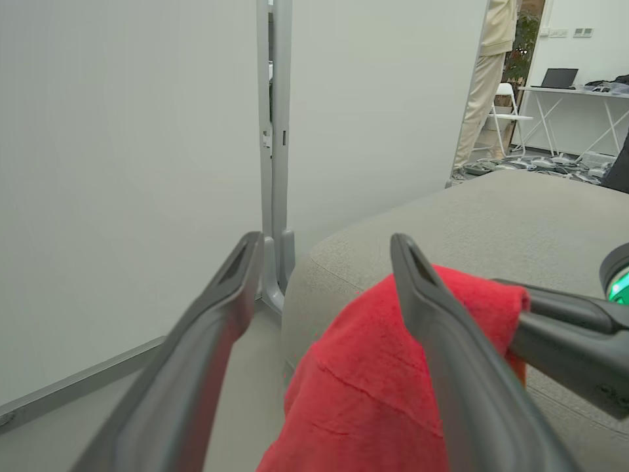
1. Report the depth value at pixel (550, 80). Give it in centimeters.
Pixel (550, 80) sits about 322.5 centimeters away.
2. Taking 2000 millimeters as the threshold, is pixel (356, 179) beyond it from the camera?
No
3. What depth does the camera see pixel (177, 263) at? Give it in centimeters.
68.7 centimeters or so.
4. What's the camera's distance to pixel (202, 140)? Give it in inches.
I'd estimate 24.9 inches.
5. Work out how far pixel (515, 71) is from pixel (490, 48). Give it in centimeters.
Around 246.5 centimeters.
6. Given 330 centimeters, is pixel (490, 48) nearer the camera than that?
Yes
